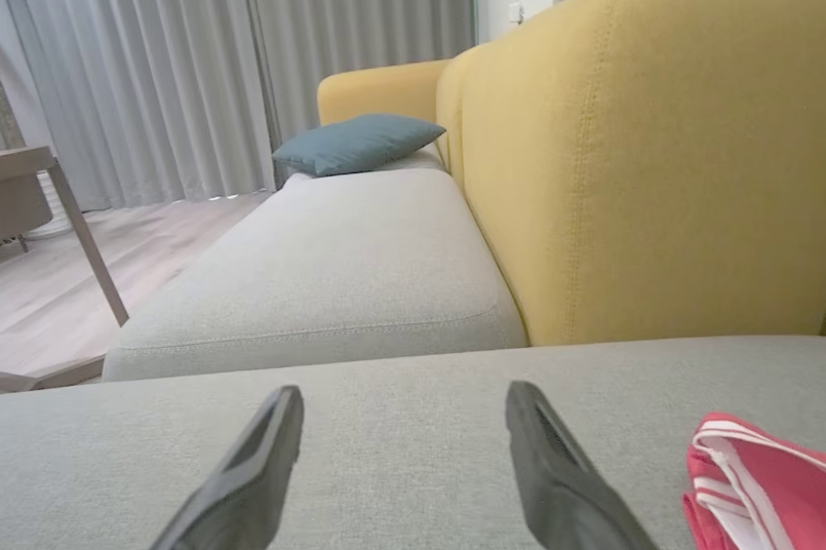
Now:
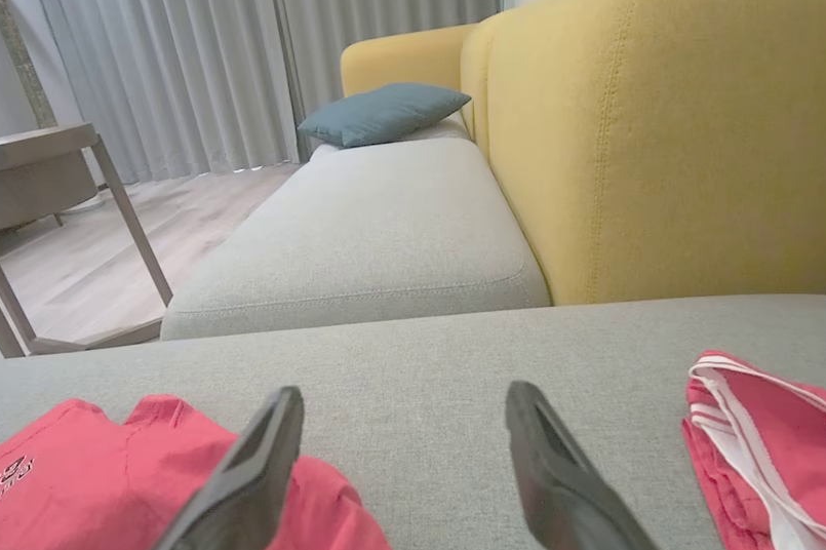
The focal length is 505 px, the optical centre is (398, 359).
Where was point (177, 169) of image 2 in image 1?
[150, 196]
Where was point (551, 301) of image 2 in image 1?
[527, 340]
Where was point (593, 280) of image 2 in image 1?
[571, 318]
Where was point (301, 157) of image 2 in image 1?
[277, 186]
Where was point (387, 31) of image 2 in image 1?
[364, 64]
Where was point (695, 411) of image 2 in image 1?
[699, 487]
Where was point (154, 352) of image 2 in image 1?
[82, 398]
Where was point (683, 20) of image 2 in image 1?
[665, 42]
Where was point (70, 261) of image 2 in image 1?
[32, 288]
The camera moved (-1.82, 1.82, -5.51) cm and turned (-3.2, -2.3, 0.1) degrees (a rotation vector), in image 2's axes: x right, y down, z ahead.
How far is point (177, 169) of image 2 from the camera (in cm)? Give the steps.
Same point in image 1: (150, 196)
Lens distortion: small
Without the rotation = (150, 196) rotated by (3.2, 2.3, -0.1) degrees = (170, 168)
Parallax in x = 170 − 177 = -7 px, too small to triangulate
Depth by eye ≈ 379.5 cm
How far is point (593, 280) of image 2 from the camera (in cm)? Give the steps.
Same point in image 1: (571, 318)
Lens distortion: small
Without the rotation = (571, 318) rotated by (3.2, 2.3, -0.1) degrees = (595, 288)
Parallax in y = 288 − 280 = 8 px, too small to triangulate
Depth by eye ≈ 60.9 cm
